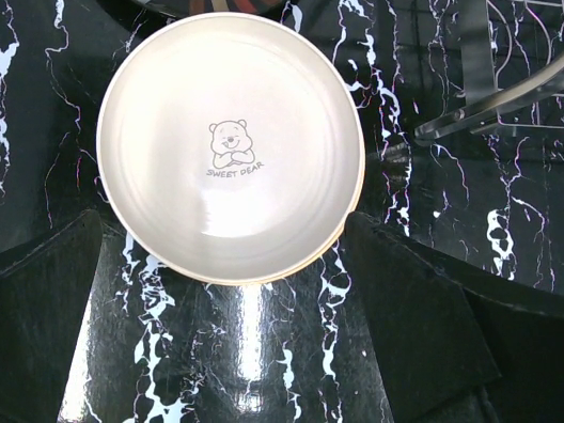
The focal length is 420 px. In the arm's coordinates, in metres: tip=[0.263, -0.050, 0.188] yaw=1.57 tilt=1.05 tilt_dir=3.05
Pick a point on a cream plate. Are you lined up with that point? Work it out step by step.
Cream plate: pixel (232, 142)
Spot straight below the gripper: (193, 235)
Error right in the picture ≈ 0.028 m
Error up in the picture ≈ 0.072 m
Picture right, in the arm's axes = (cos(yaw), sin(yaw)) = (cos(1.57), sin(1.57)) = (0.001, 1.000)
Picture up, in the arm's axes = (-sin(yaw), cos(yaw)) = (-1.000, 0.001)
Move = error right × picture right + error up × picture up = 0.028 × (0.001, 1.000) + 0.072 × (-1.000, 0.001) = (-0.072, 0.028) m
Goal = tip + move = (0.263, -0.050) + (-0.072, 0.028) = (0.191, -0.022) m
Length of the move = √((-0.072)² + 0.028²) = 0.077 m
Lined up (within 0.02 m)? 0.077 ≥ 0.02, so no
